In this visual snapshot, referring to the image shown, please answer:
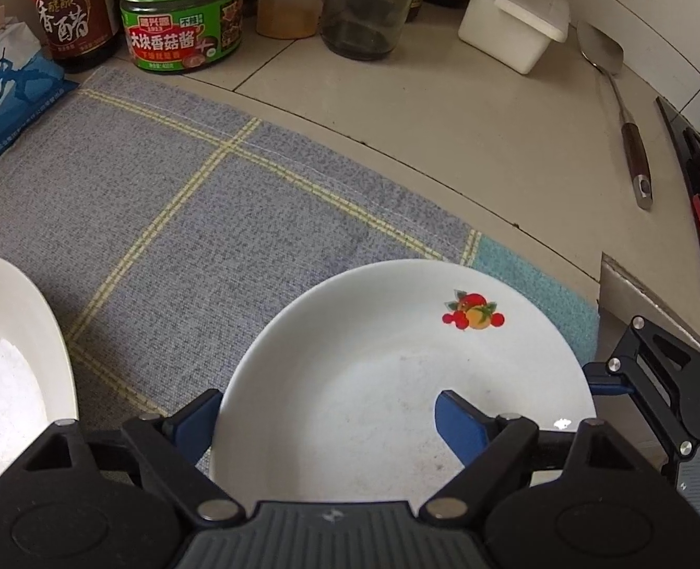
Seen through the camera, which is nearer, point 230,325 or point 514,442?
point 514,442

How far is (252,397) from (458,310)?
0.326ft

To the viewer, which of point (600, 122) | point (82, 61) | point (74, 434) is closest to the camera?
point (74, 434)

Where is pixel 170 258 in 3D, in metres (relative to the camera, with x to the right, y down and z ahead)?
(-0.092, -0.014, 0.184)

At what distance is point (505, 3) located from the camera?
274 millimetres

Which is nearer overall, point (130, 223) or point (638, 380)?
point (638, 380)

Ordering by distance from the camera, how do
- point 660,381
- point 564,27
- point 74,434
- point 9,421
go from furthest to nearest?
1. point 564,27
2. point 660,381
3. point 9,421
4. point 74,434

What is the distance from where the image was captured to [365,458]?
0.508ft

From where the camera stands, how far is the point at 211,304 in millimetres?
179

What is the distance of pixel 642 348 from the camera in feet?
0.534

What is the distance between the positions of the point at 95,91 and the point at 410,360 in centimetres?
29.1

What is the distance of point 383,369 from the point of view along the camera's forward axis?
170 millimetres

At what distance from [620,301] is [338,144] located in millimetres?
246

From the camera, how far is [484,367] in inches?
7.02

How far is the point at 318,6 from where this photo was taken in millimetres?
266

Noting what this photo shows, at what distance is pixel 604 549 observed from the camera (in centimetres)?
4.1

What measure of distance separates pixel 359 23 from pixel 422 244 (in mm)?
188

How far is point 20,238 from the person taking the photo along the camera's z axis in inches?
6.66

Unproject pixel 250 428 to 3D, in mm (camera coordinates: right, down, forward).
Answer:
(-37, 53, 135)

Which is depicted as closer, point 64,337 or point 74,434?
point 74,434

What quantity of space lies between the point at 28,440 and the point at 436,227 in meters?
0.249

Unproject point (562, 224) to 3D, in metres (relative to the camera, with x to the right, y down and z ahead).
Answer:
(0.158, -0.046, 0.256)

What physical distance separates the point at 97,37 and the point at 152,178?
0.164 meters
